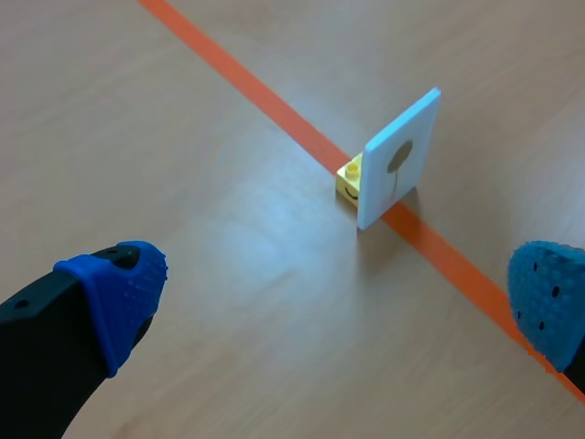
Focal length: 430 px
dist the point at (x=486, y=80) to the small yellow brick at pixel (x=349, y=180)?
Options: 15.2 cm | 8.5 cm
15.2 cm
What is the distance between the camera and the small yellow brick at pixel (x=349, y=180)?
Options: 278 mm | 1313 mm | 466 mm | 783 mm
278 mm
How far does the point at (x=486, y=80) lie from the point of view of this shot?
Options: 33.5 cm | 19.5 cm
33.5 cm
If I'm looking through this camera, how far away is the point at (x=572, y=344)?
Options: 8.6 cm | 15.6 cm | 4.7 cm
8.6 cm
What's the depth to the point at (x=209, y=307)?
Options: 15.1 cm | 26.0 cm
26.0 cm
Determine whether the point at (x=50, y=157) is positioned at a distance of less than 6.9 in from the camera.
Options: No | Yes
No
